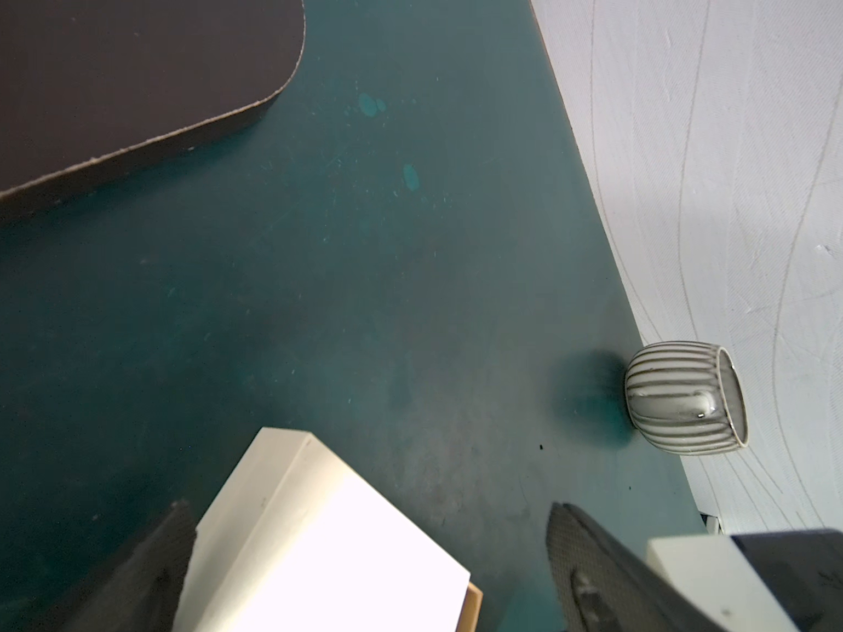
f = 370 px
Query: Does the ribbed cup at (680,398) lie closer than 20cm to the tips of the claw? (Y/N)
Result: N
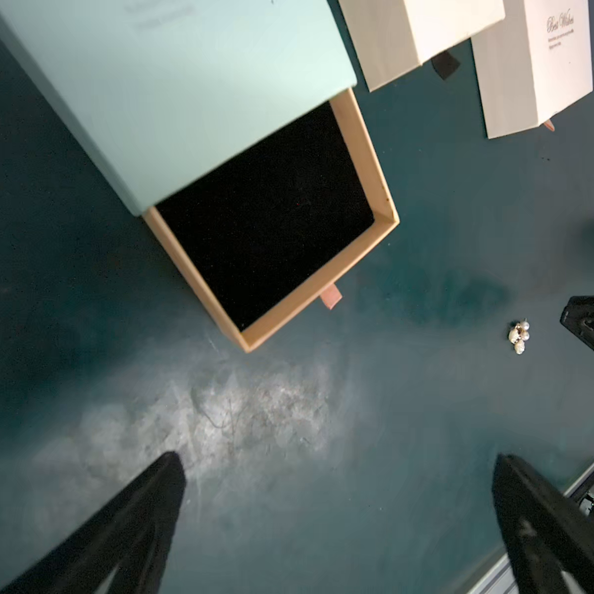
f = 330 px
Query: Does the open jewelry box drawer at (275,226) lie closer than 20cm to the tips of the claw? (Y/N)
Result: Y
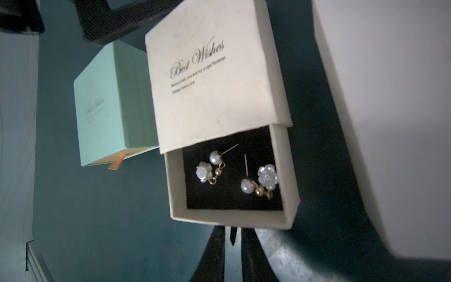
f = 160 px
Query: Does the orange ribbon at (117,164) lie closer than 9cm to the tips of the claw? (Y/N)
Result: N
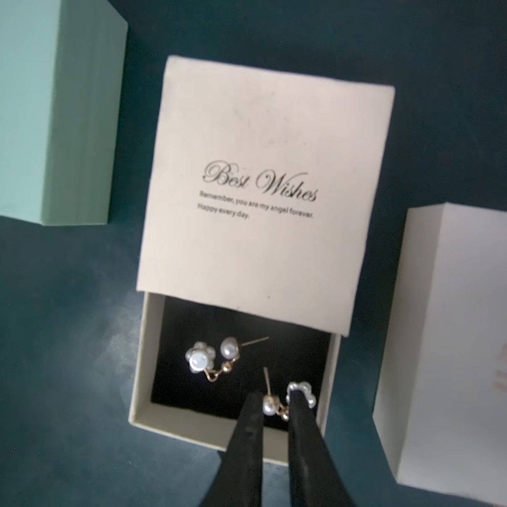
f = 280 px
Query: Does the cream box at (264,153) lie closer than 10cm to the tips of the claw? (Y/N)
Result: Y
